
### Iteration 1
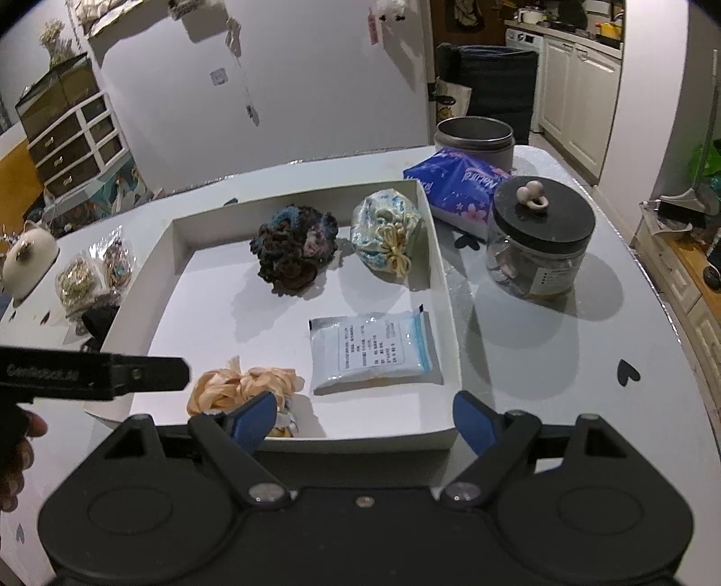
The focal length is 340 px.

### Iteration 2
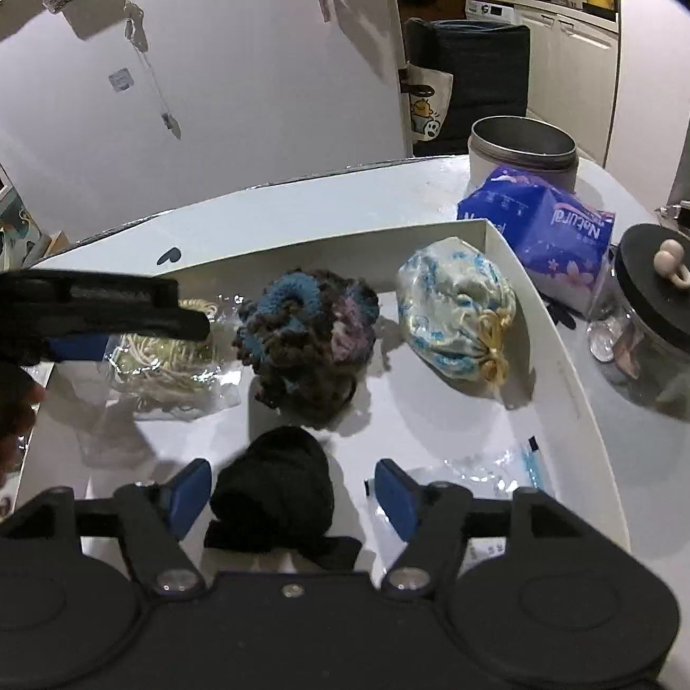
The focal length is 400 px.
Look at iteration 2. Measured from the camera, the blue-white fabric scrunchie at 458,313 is 8.1 in away.
